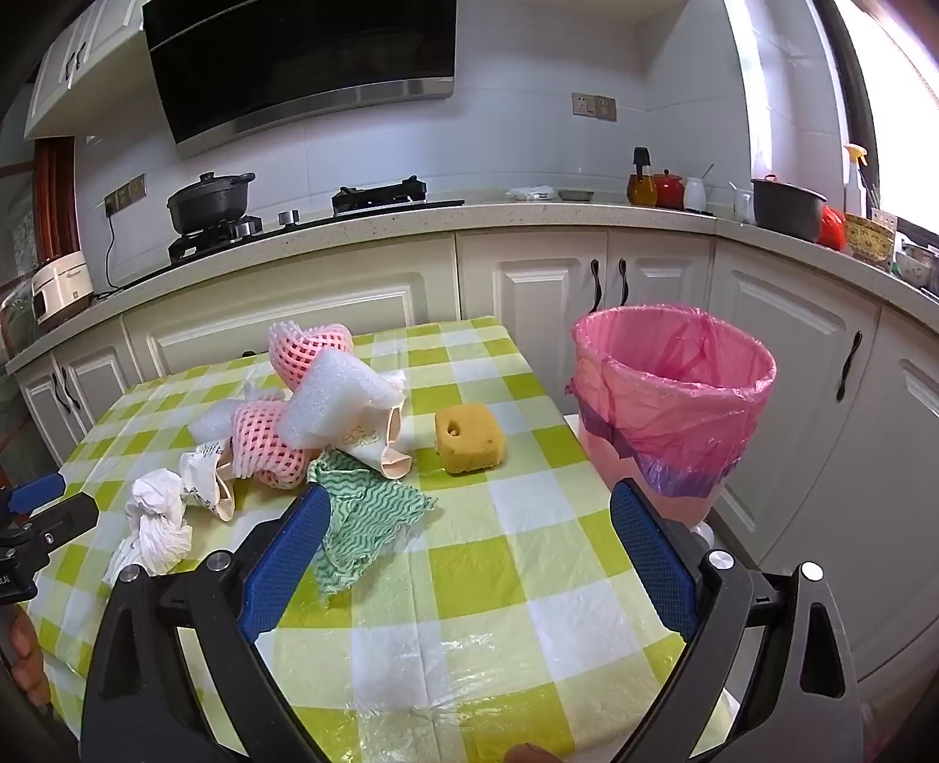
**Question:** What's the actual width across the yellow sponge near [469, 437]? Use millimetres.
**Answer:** Roughly 56 mm.

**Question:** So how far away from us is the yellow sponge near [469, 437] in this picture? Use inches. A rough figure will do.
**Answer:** About 12 in from the camera.

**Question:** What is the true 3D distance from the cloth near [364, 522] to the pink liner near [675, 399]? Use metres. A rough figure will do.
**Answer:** Roughly 0.26 m in a straight line.

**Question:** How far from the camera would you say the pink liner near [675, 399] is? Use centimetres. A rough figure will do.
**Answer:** Around 26 cm.

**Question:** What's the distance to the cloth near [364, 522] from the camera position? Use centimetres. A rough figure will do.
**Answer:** Looks like 24 cm.

